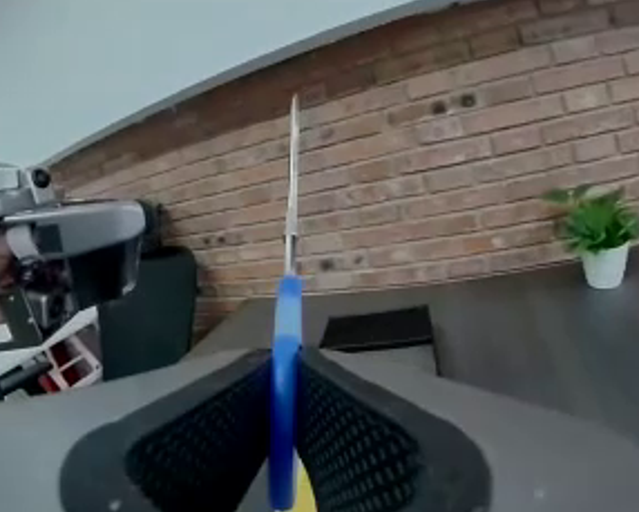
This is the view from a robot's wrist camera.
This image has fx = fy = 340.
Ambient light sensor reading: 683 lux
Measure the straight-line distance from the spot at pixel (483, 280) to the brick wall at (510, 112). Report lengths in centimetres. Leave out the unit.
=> 41.1
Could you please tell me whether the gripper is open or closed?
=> The gripper is closed around the object it is holding.
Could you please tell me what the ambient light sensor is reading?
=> The ambient light sensor is reading 683 lux.
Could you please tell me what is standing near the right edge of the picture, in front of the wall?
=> It is a green plant in a white pot.
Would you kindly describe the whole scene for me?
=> A gripper with dark, textured fingers is holding a slim object with a blue handle and a thin metal end, pointing upward over a grey surface. Behind it is a brick wall, with a green plant in a white pot on the right. On the left there is some silver and black equipment above a white container with dividers.
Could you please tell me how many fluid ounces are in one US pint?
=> 16 US fluid ounces.
